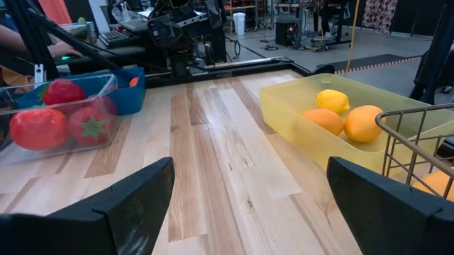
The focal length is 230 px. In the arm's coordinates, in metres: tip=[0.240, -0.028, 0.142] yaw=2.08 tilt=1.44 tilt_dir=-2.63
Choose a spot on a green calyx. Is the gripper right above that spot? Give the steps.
Green calyx: at (92, 127)
Spot straight below the gripper: below the picture
Gap right in the picture ≈ -0.266 m
Gap up in the picture ≈ 0.274 m
Picture right, in the arm's axes = (cos(yaw), sin(yaw)) = (cos(2.08), sin(2.08)) = (-0.487, 0.873)
Picture up, in the arm's axes = (-sin(yaw), cos(yaw)) = (-0.873, -0.487)
Move = gap right × picture right + gap up × picture up = -0.266 × (-0.487, 0.873) + 0.274 × (-0.873, -0.487) = (-0.110, -0.366) m
New position = tip + move = (0.240, -0.028) + (-0.110, -0.366) = (0.130, -0.394) m
Length of the move = √((-0.110)² + (-0.366)²) = 0.382 m
Lined up (within 0.02 m)? 0.382 ≥ 0.02, so no
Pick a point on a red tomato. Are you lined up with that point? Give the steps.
Red tomato: at (38, 126)
Spot straight below the gripper: below the picture
Gap right in the picture ≈ -0.341 m
Gap up in the picture ≈ 0.253 m
Picture right, in the arm's axes = (cos(yaw), sin(yaw)) = (cos(2.08), sin(2.08)) = (-0.487, 0.873)
Picture up, in the arm's axes = (-sin(yaw), cos(yaw)) = (-0.873, -0.487)
Move = gap right × picture right + gap up × picture up = -0.341 × (-0.487, 0.873) + 0.253 × (-0.873, -0.487) = (-0.055, -0.421) m
New position = tip + move = (0.240, -0.028) + (-0.055, -0.421) = (0.185, -0.449) m
Length of the move = √((-0.055)² + (-0.421)²) = 0.425 m
Lined up (within 0.02 m)? 0.425 ≥ 0.02, so no
